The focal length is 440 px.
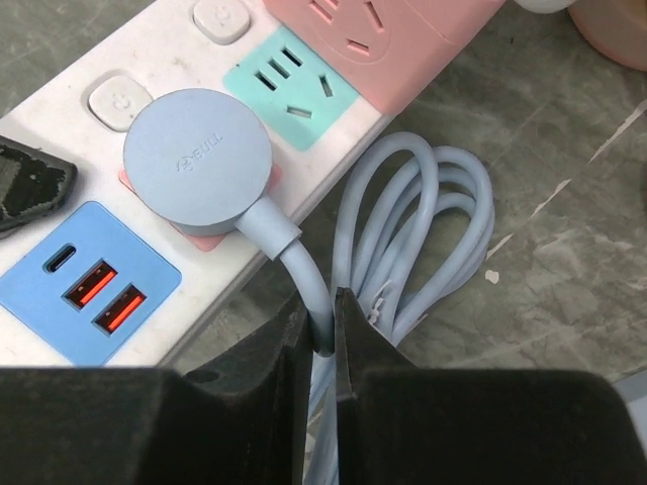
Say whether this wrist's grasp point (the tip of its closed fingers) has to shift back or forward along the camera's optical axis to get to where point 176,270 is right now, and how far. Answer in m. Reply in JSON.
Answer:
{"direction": "back", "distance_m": 0.027}

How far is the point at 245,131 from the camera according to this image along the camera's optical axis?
0.113 metres

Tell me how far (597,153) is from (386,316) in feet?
0.452

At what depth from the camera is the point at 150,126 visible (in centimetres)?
11.0

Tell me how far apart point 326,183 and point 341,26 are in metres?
0.046

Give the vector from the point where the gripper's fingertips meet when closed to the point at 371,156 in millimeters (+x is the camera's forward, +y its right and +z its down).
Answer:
(33, 20, -54)

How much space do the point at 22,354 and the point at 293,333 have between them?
0.230ft

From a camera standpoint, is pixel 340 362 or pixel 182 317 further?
pixel 182 317

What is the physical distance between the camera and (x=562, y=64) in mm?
216

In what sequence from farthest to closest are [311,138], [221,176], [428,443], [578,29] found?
[578,29], [311,138], [221,176], [428,443]

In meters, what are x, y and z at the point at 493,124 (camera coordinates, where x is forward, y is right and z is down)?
(0.218, 0.086, -0.060)

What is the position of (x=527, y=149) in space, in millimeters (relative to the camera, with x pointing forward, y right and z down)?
(216, 103, -47)

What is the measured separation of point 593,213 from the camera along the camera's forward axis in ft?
0.692

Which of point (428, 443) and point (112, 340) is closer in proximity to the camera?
point (428, 443)

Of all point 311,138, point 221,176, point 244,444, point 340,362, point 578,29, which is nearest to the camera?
point 244,444

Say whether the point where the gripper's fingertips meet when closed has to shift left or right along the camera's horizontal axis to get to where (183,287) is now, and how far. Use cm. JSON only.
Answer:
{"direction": "left", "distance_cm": 3.9}

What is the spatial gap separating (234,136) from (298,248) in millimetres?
33

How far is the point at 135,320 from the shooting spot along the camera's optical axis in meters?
0.118

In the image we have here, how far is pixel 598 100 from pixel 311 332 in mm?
203

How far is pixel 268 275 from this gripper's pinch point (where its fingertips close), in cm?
8.3

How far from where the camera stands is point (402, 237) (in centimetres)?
18.8

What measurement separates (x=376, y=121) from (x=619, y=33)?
5.54 inches

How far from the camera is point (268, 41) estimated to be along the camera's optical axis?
0.457ft

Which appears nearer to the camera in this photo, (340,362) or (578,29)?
(340,362)

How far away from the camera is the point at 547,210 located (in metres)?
0.213

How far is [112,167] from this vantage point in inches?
4.93

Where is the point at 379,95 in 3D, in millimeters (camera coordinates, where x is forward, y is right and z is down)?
(137, 18, -46)
